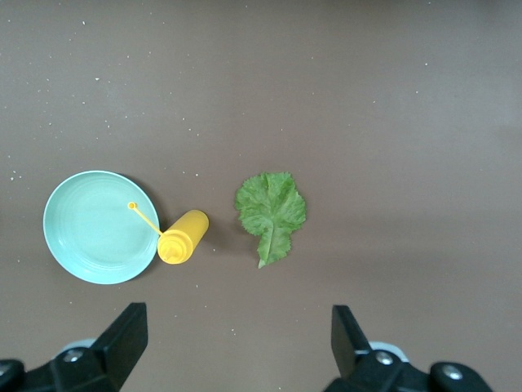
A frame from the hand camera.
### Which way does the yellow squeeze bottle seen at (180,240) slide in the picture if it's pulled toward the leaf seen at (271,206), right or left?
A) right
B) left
A

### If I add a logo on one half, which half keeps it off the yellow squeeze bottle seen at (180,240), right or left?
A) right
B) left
A

